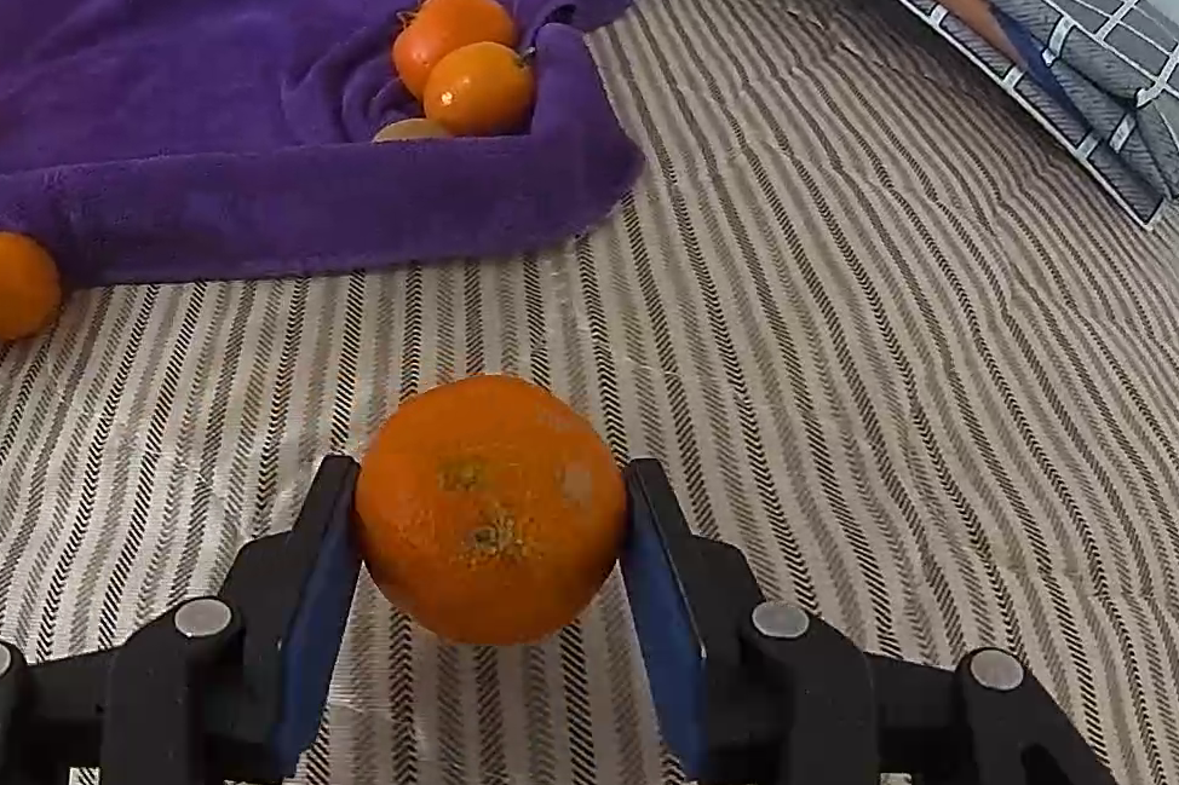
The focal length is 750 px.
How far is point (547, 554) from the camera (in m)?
0.099
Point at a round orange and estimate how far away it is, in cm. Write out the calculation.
Pixel: (478, 90)
Edge pixels: (424, 89), (534, 89)
Span in pixels = 534 - 424 = 110 px
Actual span ≈ 3.3 cm
Depth = focal length * actual span / span in pixels = 750 * 3.3 / 110 = 22.5 cm
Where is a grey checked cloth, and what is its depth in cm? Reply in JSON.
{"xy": [1091, 46], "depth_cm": 20.4}
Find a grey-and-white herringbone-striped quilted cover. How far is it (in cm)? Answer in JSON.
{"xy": [962, 407], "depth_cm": 16.4}
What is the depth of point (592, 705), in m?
0.121
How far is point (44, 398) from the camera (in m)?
0.178
